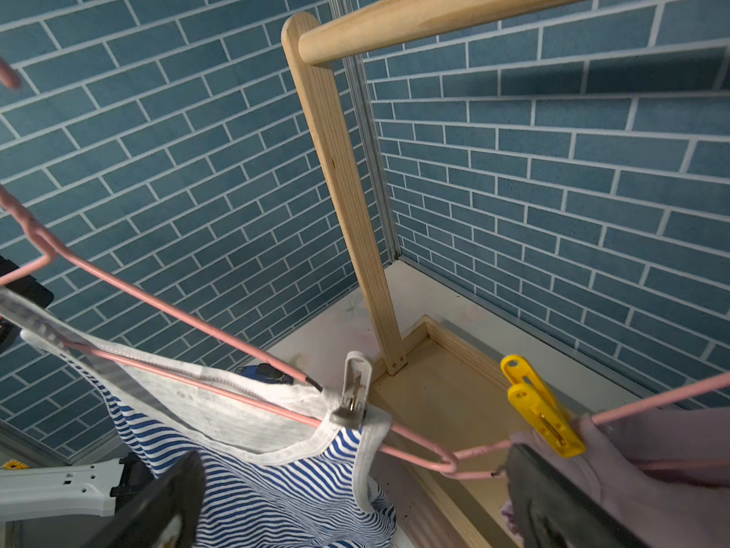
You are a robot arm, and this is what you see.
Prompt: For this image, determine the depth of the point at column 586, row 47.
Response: 41 centimetres.

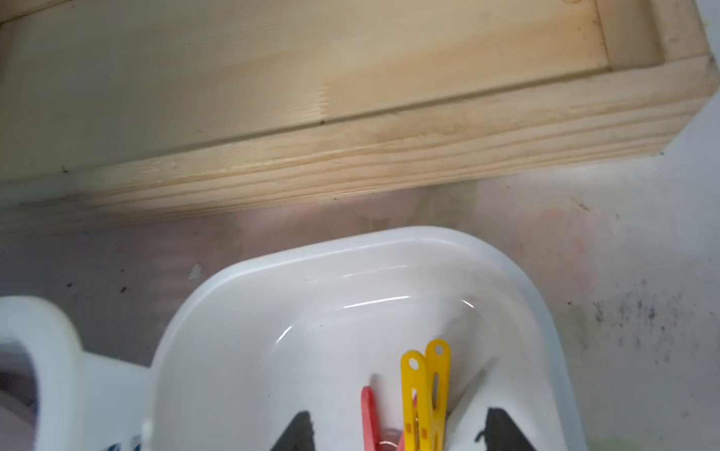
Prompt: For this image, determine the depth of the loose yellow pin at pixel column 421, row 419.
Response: 14 centimetres.

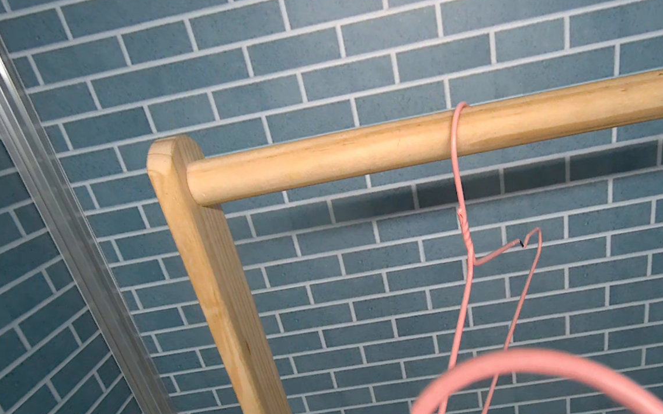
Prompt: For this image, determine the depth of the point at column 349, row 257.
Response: 60 centimetres.

